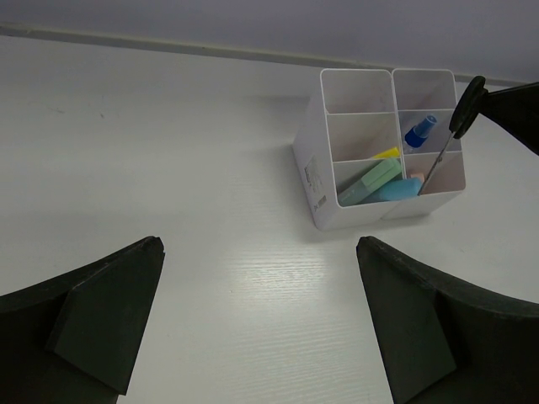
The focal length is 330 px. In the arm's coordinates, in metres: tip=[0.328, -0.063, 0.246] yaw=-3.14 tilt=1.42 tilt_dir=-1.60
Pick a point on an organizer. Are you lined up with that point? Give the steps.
Organizer: at (352, 104)
Spot straight below the gripper: (220, 332)
Error right in the picture ≈ 0.144 m
Error up in the picture ≈ 0.271 m
Picture right, in the arm's axes = (cos(yaw), sin(yaw)) = (cos(-3.14), sin(-3.14)) = (-1.000, -0.002)
Picture up, in the arm's axes = (-sin(yaw), cos(yaw)) = (0.002, -1.000)
Move = error right × picture right + error up × picture up = 0.144 × (-1.000, -0.002) + 0.271 × (0.002, -1.000) = (-0.143, -0.271) m
Goal = tip + move = (0.328, -0.063) + (-0.143, -0.271) = (0.185, -0.334) m
Length of the move = √((-0.143)² + (-0.271)²) = 0.306 m
Lined up (within 0.02 m)? 0.306 ≥ 0.02, so no
